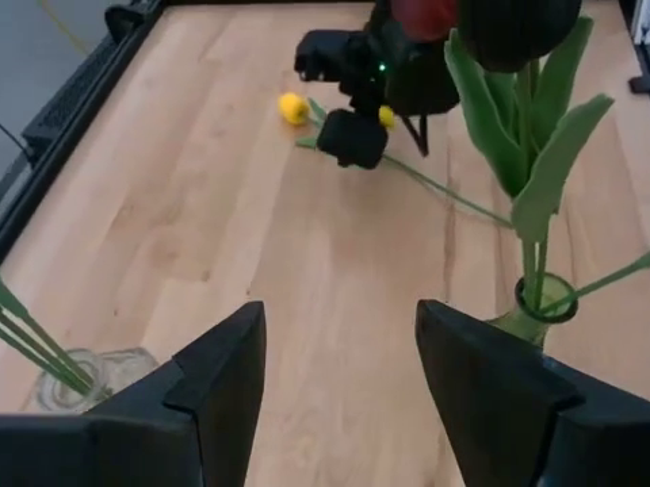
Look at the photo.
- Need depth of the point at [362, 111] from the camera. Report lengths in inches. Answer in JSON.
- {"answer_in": 16.6}
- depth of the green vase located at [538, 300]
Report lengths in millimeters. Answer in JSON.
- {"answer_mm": 278}
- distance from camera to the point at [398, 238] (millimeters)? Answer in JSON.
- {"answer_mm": 468}
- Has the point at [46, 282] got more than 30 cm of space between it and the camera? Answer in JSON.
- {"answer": true}
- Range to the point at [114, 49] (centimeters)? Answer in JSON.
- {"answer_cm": 73.2}
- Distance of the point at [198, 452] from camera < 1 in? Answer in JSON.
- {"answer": false}
